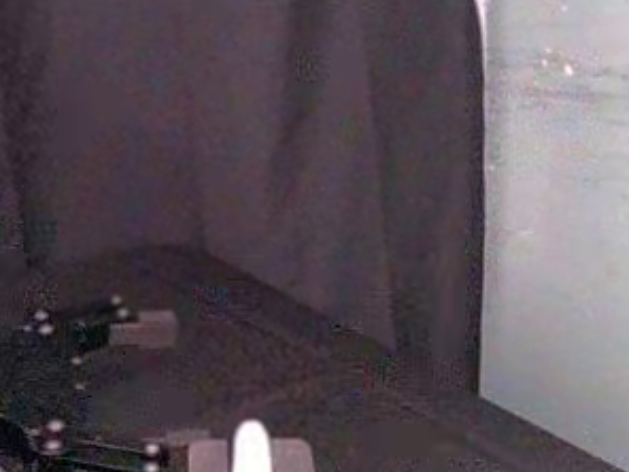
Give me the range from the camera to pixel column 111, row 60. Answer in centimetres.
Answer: Approx. 82.1 centimetres.
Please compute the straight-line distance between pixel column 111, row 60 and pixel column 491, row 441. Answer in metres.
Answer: Approx. 0.510 metres.
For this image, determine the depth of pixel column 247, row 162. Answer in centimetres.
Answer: Approx. 91.6 centimetres.
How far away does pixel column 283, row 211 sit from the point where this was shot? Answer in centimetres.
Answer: Approx. 94.4 centimetres.
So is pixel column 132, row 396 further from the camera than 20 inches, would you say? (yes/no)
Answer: Yes.
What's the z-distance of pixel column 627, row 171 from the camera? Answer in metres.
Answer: Approx. 0.831 metres.
